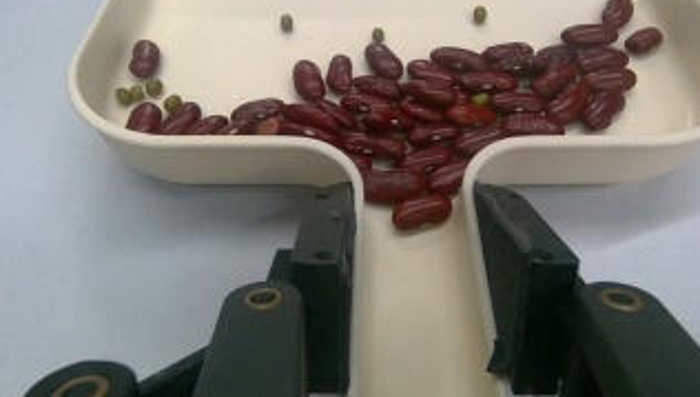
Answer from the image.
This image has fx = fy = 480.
Question: Next: the surface at column 342, row 27 or the surface at column 375, row 118, which is closer to the camera?
Answer: the surface at column 375, row 118

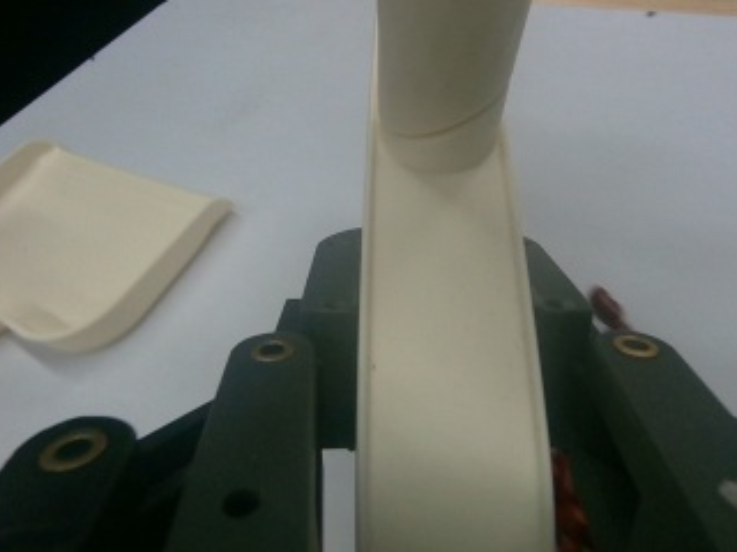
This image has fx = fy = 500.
Question: Next: the surface at column 406, row 254 or the surface at column 295, row 212, which is closer to the camera?
Answer: the surface at column 406, row 254

